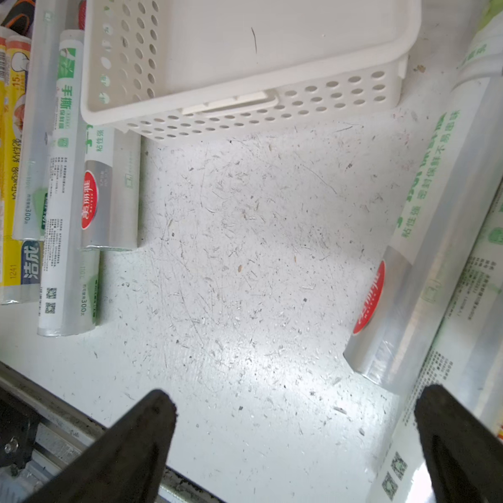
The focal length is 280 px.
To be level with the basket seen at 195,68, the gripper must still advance 274 mm.
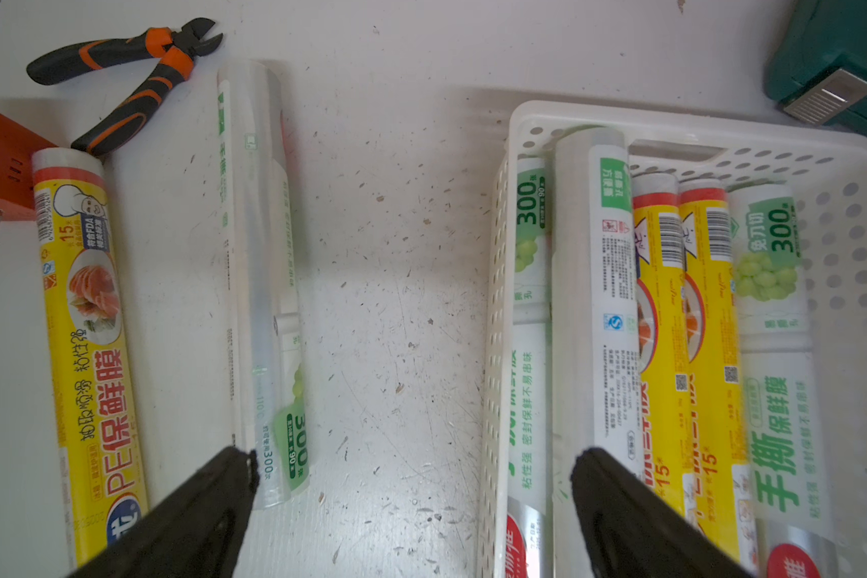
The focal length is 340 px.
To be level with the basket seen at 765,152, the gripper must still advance 184 mm.
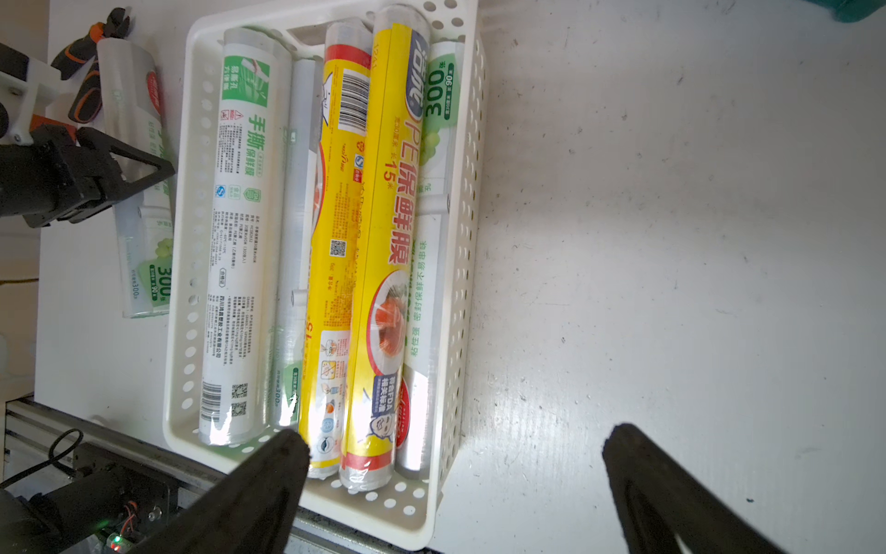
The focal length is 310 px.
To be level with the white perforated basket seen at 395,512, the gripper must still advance 60 mm.
